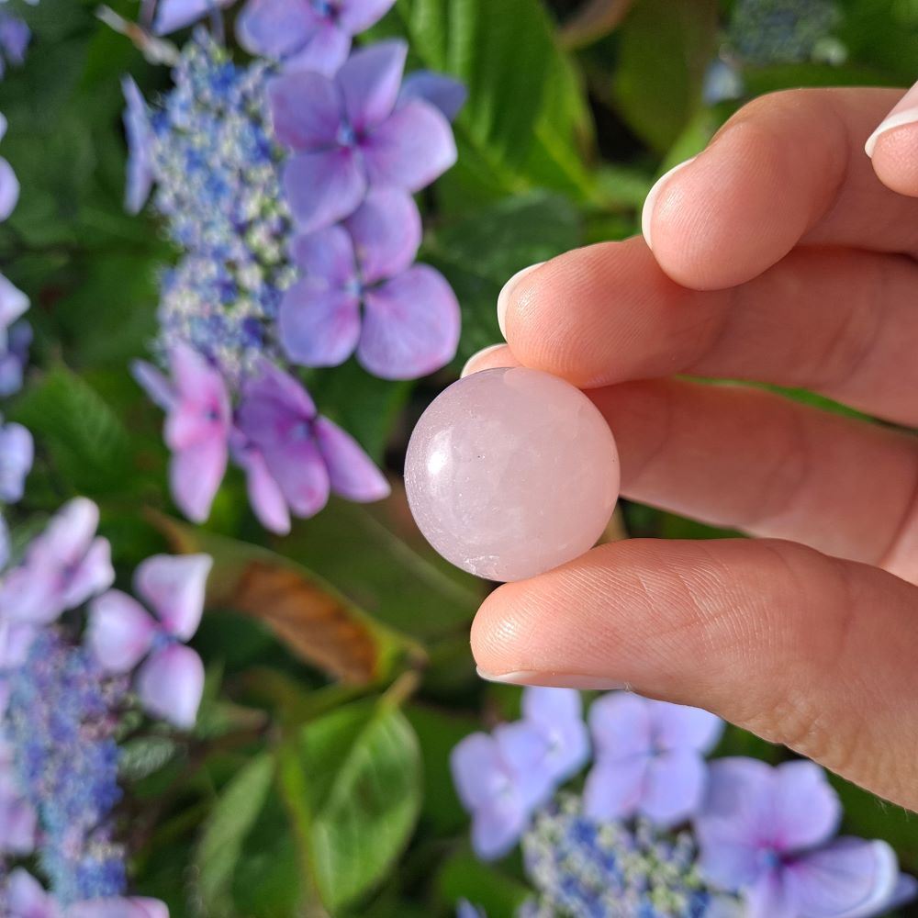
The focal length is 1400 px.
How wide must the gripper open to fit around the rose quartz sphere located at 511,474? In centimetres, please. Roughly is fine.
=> 3 cm
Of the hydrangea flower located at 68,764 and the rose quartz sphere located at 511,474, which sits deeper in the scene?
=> the hydrangea flower
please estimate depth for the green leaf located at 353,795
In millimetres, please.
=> 256 mm
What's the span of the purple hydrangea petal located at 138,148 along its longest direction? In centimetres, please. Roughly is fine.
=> 2 cm
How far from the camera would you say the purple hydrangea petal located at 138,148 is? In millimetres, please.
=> 242 mm
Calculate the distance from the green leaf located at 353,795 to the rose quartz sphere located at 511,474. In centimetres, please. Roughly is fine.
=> 10 cm
